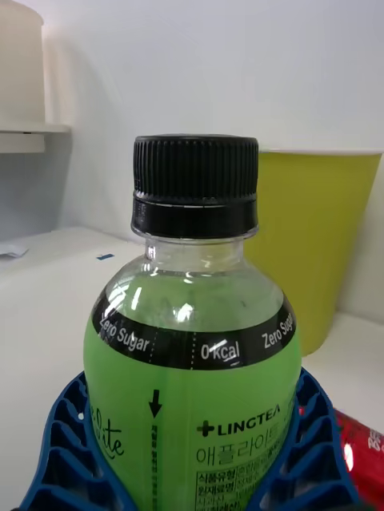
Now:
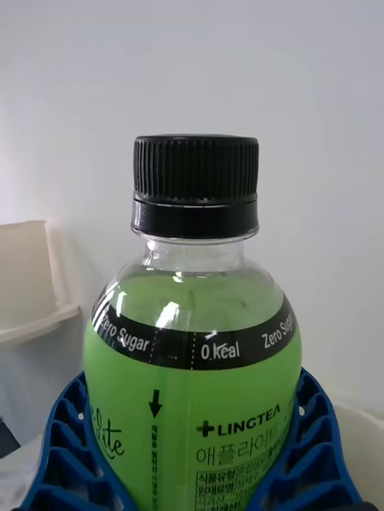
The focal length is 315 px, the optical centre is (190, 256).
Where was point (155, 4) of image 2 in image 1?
out of view
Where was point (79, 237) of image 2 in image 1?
[82, 44]
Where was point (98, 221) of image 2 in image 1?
[107, 20]
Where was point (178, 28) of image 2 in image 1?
out of view
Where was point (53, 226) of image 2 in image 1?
[52, 34]
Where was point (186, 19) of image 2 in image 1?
out of view
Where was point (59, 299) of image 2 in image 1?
[50, 123]
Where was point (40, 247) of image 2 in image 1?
[37, 52]
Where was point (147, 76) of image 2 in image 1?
out of view
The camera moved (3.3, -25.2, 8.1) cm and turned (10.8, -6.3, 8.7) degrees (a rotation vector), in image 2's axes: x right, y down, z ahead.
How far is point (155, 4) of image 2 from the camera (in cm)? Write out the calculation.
In image 1: out of view, so can't triangulate
Estimated depth ≈ 40.1 cm
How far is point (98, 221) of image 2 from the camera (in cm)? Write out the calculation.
In image 1: (107, 20)
Lens distortion: too large to triangulate
Estimated depth ≈ 63.3 cm
